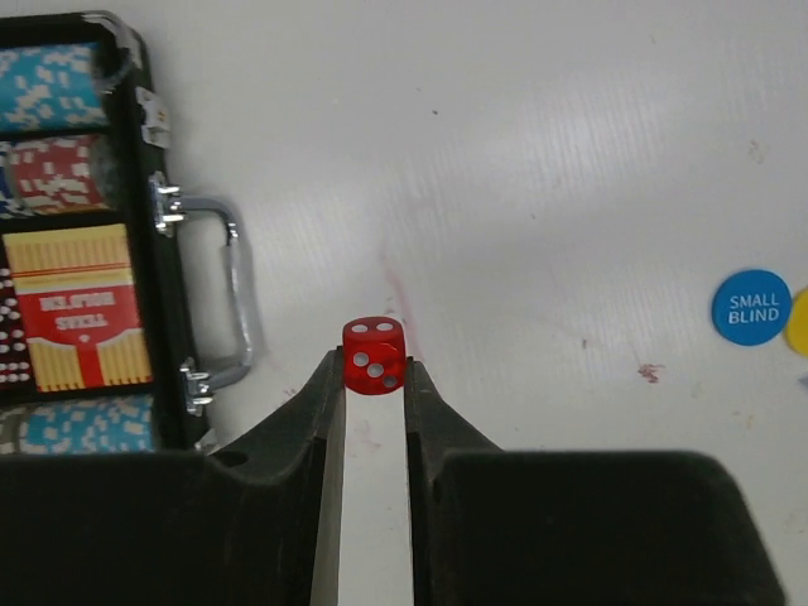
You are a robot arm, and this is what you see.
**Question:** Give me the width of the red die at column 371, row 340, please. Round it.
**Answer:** 2 cm

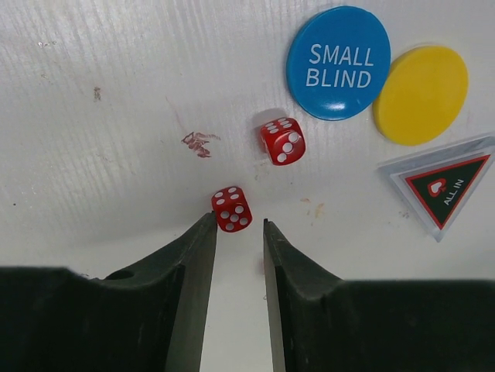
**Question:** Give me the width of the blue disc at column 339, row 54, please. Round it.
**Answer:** 5 cm

